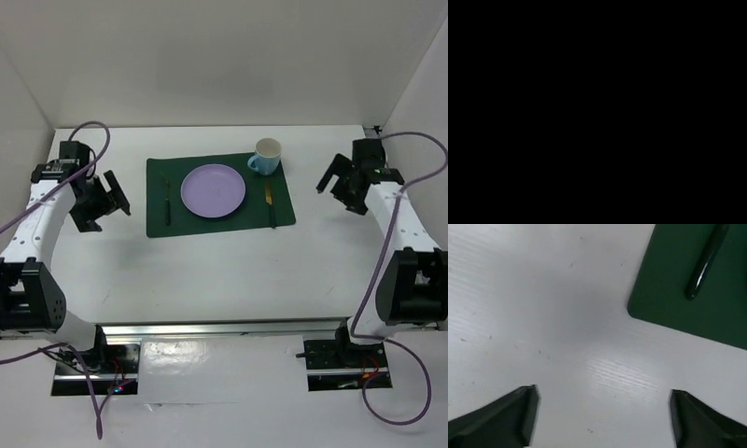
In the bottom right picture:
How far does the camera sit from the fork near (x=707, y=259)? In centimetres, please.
~30.8 centimetres
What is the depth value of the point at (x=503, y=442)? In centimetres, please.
~11.2 centimetres
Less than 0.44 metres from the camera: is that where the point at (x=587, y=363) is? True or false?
True
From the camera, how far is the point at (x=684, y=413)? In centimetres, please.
~12.6 centimetres
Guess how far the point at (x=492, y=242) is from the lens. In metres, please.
~0.273 metres
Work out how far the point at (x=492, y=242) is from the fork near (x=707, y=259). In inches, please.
~8.3 inches
